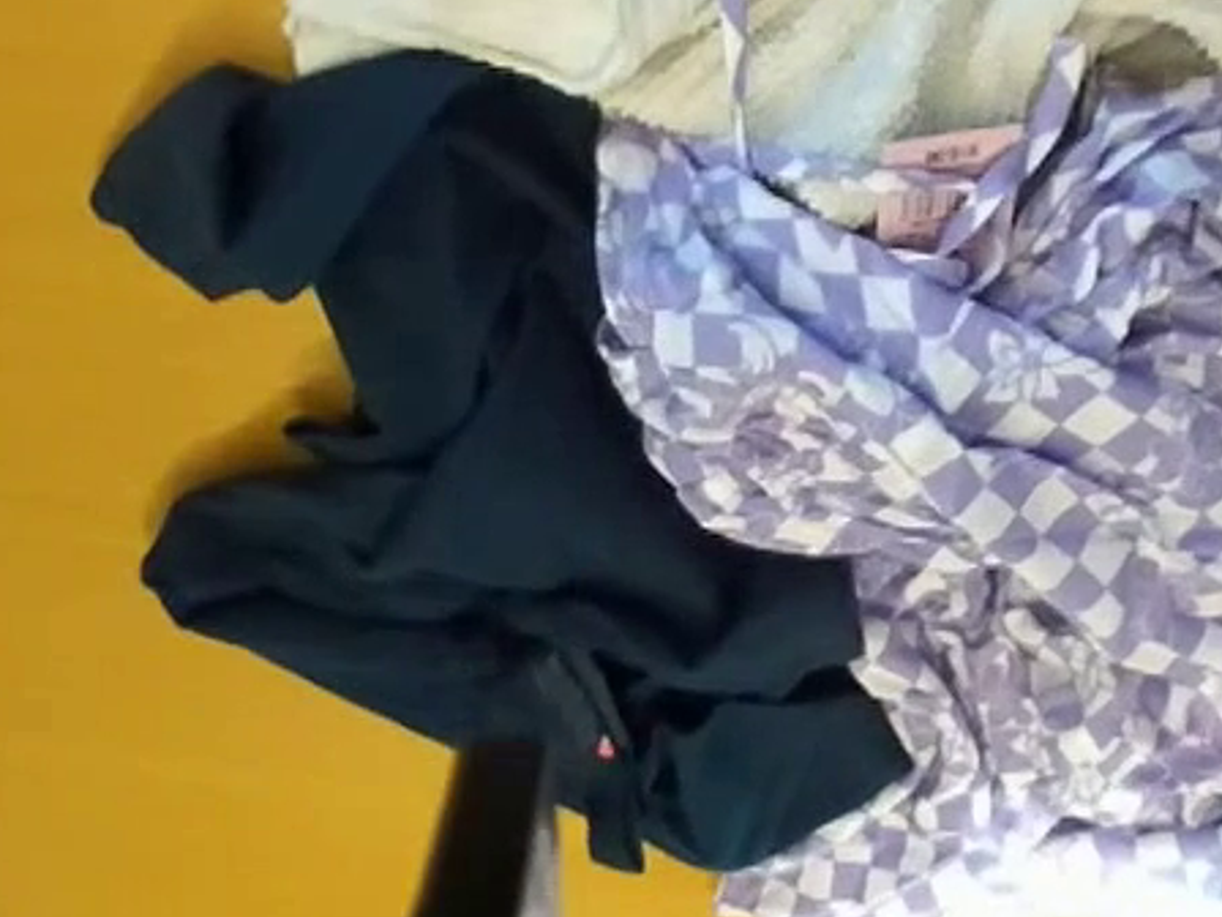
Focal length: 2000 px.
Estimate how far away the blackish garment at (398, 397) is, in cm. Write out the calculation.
True size ≈ 28.9 cm
Endpoints: (219, 70), (642, 843)
Size in the image = √((642 - 219)² + (843 - 70)²) = 881 px
Depth = focal length · true size / size in the image = 2000 · 28.9 / 881 = 65.6 cm
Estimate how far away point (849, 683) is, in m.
0.683
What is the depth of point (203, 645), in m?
0.750
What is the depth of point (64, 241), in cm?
66.1
